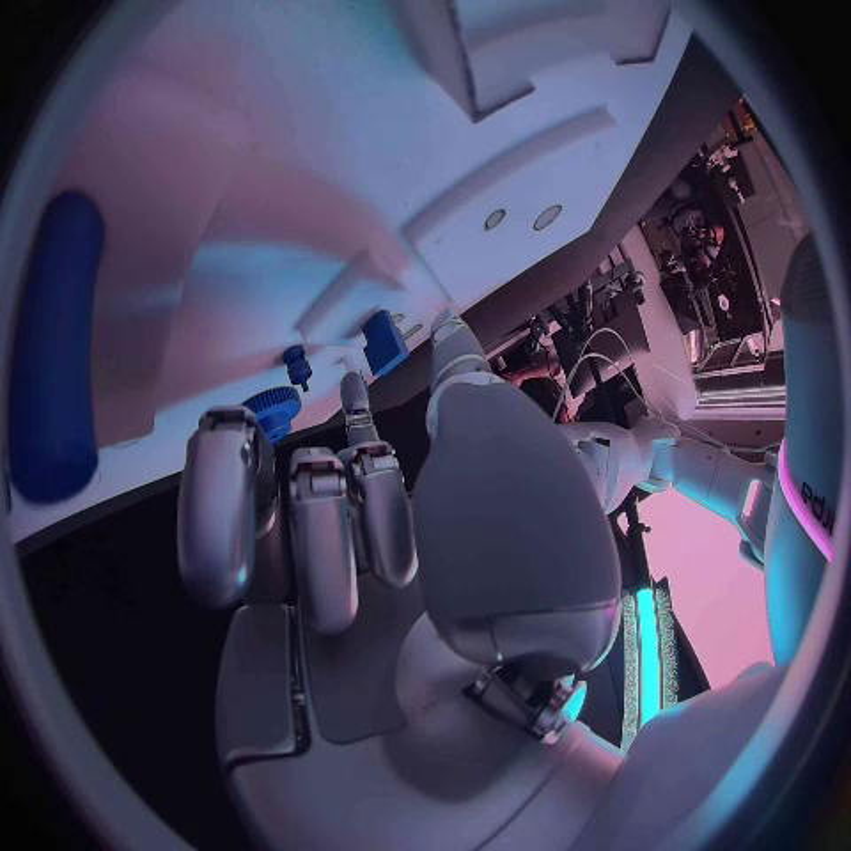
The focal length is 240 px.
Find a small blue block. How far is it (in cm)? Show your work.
Pixel: (385, 346)
Edges: (366, 351), (399, 334)
Size in the image = √((399 − 366)² + (351 − 334)²) = 37 px
True size ≈ 2.1 cm
Distance from the camera = focal length × true size ÷ size in the image = 240 × 2.1 ÷ 37 = 13.6 cm
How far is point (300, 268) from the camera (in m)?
0.08
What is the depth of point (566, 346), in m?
1.14
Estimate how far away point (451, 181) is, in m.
0.08
